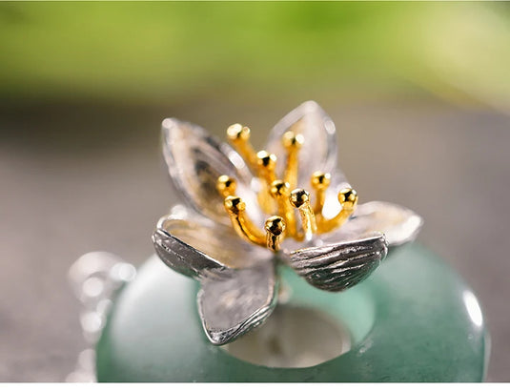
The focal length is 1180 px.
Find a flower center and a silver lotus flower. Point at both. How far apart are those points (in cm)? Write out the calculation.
Flower center: at (281, 195), depth: about 5.7 cm
Silver lotus flower: at (252, 206), depth: about 6.1 cm
Offset in the image plane: about 0.2 cm
Depth offset = 6.1 - 5.7 = 0.4 cm
Total distance = sqrt(offset in the image plane^2 + depth offset^2) = sqrt(0.2^2 + 0.4^2) = 0.4 cm
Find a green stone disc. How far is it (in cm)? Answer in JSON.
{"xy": [371, 316], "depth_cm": 6.1}
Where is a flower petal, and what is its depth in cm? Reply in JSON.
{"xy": [202, 247], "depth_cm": 5.9}
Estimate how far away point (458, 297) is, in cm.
6.2
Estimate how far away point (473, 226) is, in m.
0.085
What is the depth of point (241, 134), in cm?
6.0
